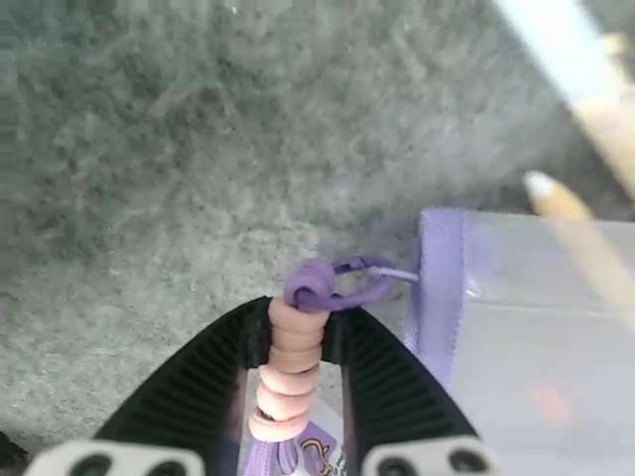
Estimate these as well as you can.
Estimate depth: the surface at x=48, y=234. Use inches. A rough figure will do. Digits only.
6

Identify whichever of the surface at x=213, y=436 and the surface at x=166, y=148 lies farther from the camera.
surface at x=166, y=148

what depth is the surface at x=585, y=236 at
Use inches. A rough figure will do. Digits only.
5

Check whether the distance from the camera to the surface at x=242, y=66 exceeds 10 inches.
No.

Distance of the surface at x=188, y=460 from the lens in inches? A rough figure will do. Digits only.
3

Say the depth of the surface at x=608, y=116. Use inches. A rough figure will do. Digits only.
4

